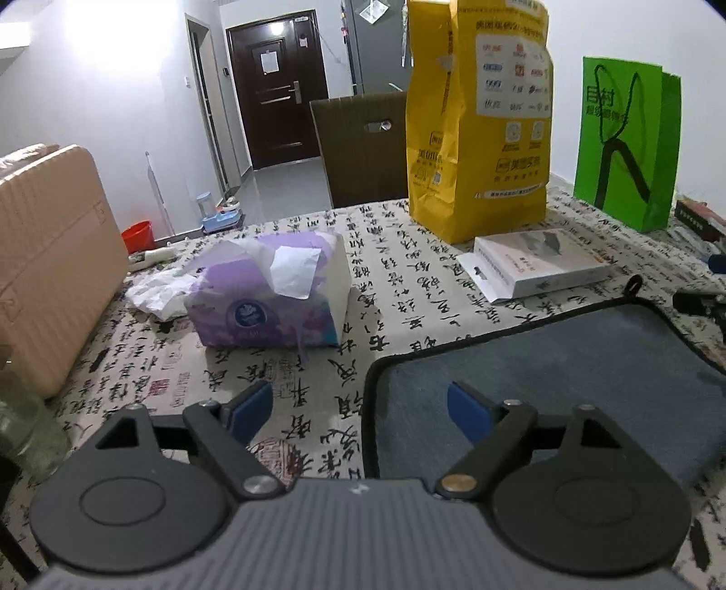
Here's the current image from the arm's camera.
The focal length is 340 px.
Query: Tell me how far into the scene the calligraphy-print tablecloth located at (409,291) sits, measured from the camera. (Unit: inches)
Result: Approximately 13.2 in.
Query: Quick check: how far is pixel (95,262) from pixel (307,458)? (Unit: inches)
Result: About 15.1 in.
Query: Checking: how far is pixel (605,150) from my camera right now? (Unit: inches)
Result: Somewhere near 16.0 in.
